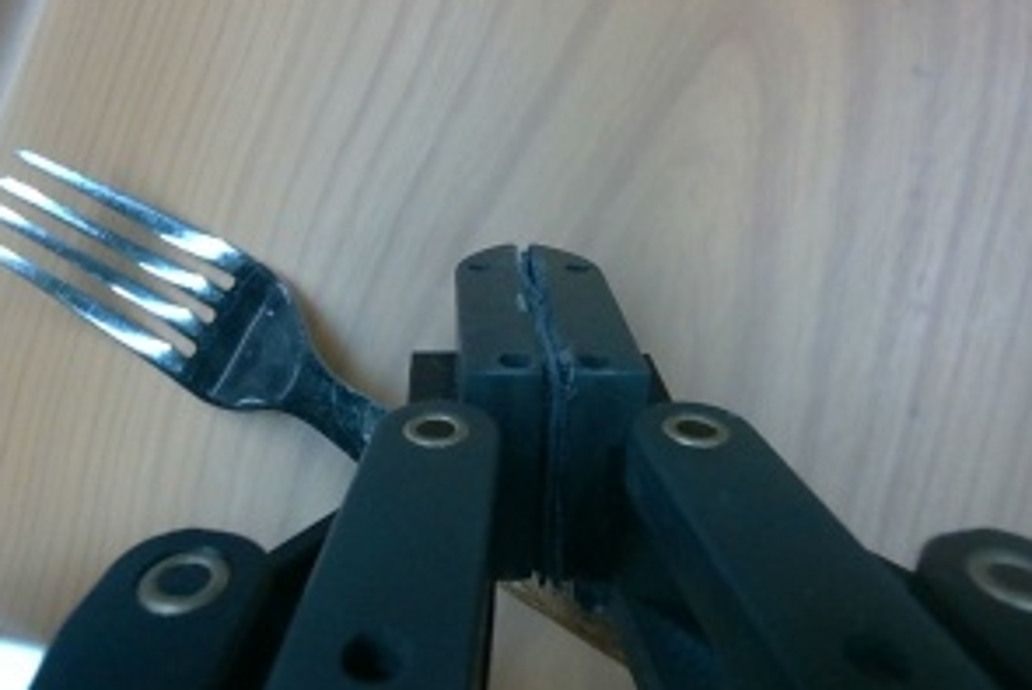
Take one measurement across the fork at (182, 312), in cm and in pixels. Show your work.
True span ≈ 2.5 cm
Endpoints: (150, 361), (230, 242)
Span in the image = √((230 - 150)² + (361 - 242)²) = 143 px
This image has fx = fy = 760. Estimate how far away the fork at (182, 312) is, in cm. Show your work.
Distance = focal length · true span / span in the image = 760 · 2.5 / 143 = 13.3 cm
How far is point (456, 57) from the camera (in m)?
0.13
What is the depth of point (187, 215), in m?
0.14
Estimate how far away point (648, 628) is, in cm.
7.7
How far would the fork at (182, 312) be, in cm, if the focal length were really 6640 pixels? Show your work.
Distance = focal length · true span / span in the image = 6640 · 2.5 / 143 = 116.1 cm
